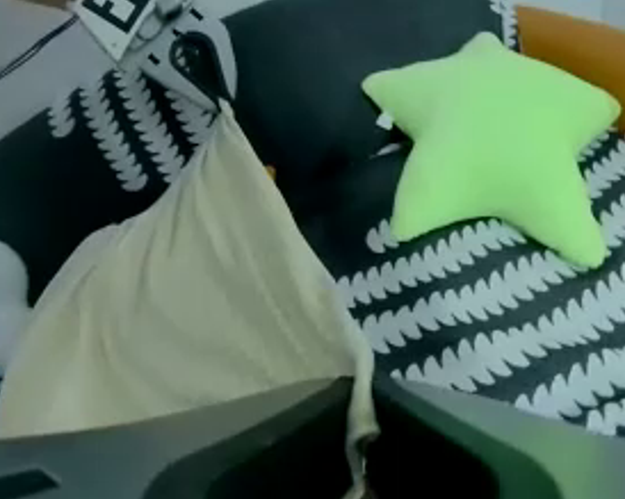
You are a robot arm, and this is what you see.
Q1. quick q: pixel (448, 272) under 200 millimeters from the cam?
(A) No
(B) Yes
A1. A

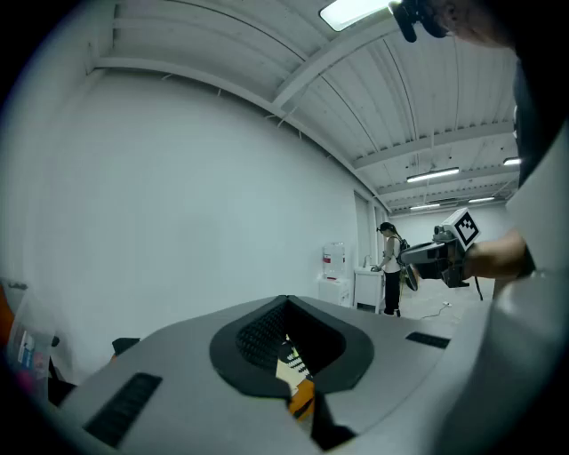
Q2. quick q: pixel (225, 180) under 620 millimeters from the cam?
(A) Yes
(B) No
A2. B

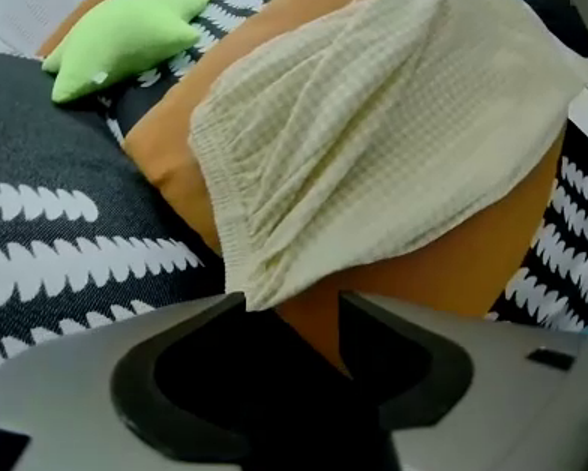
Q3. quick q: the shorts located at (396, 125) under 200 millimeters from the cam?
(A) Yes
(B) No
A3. A

